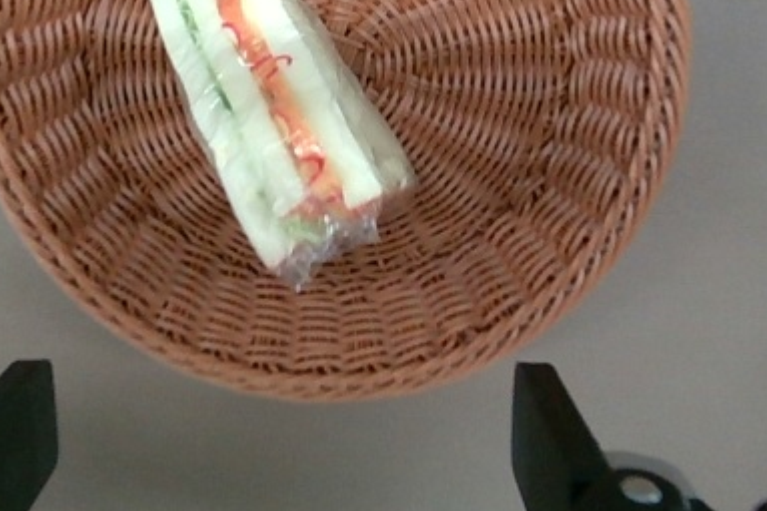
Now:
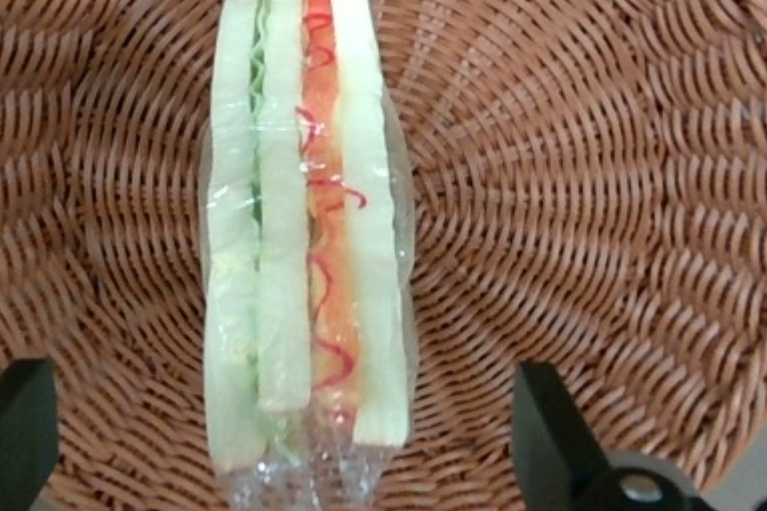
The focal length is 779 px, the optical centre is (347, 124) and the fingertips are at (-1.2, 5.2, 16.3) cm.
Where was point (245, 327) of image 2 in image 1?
[249, 176]
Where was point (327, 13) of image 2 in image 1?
out of view
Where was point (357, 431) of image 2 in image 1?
[347, 200]
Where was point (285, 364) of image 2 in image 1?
[281, 183]
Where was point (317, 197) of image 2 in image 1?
[259, 74]
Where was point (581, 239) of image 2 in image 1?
[507, 70]
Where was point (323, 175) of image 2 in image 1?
[257, 57]
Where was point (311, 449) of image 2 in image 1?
[321, 226]
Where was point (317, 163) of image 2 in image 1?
[249, 52]
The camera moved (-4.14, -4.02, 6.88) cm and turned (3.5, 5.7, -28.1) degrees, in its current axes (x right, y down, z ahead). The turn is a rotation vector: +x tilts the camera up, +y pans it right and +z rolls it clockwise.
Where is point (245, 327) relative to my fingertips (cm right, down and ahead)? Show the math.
Same point in image 1: (249, 176)
Lens distortion: small
Corrected for the turn = (249, 176) rotated by (-3.5, -5.7, 28.1) degrees = (147, 151)
Shift in y = 151 − 327 = -176 px
Pixels from centre = 151 − 124 = 27 px
Depth = (focal length × move down − pixels from centre × move ahead) / shift = (779 × (-4.02) − 27 × 6.88) / (-176) = (-3131.58 − 185.76) / (-176) = -3317.34 / (-176) = 18.8 cm
Right of the camera = (x − centre x) × depth / focal length = (245 − 347) × 18.8 / 779 = -2.5 cm
Down from the camera = (y − centre y) × depth / focal length = (327 − 124) × 18.8 / 779 = 4.9 cm
From the fingertips = (right, down, depth) − fingertips = (-2.5, 4.9, 18.8) − (-1.2, 5.2, 16.3) = (-1.3, -0.3, 2.5) cm
Between the fingers? no
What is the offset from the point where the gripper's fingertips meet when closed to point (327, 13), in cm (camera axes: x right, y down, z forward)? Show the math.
Same point in image 1: out of view, so can't triangulate
Depth ≈ 23.4 cm
Right of the camera = (x − centre x) × depth / focal length = (327 − 347) × 23.4 / 779 = -0.6 cm
Down from the camera = (y − centre y) × depth / focal length = (13 − 124) × 23.4 / 779 = -3.3 cm
From the fingertips = (right, down, depth) − fingertips = (-0.6, -3.3, 23.4) − (-1.2, 5.2, 16.3) = (0.6, -8.5, 7.1) cm
Between the fingers? no
